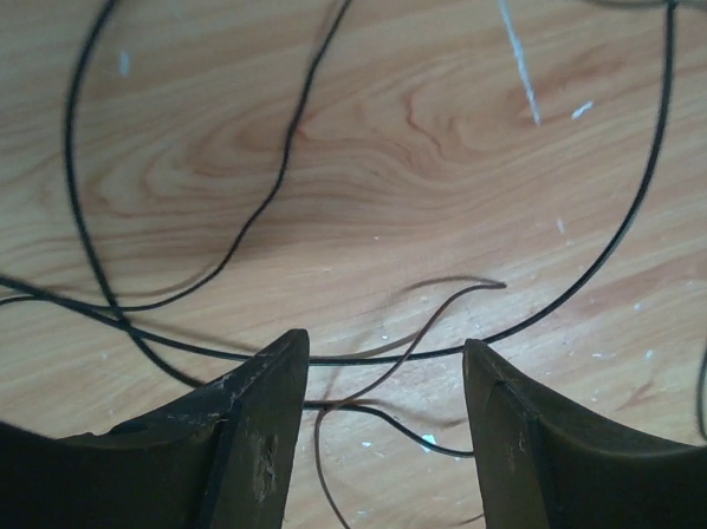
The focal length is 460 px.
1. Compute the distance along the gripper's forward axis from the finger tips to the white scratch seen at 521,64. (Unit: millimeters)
94
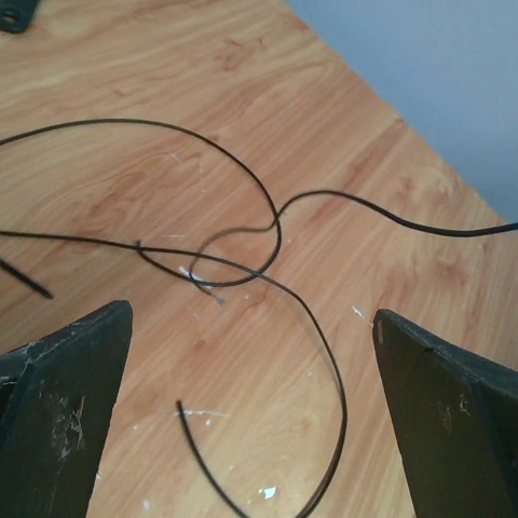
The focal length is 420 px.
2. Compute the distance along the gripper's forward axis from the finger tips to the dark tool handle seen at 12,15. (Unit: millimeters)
260
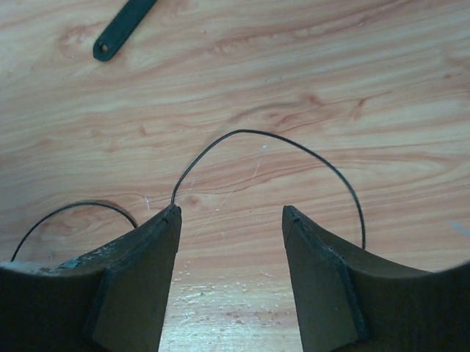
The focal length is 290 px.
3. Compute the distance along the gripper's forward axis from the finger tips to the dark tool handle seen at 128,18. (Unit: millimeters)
206
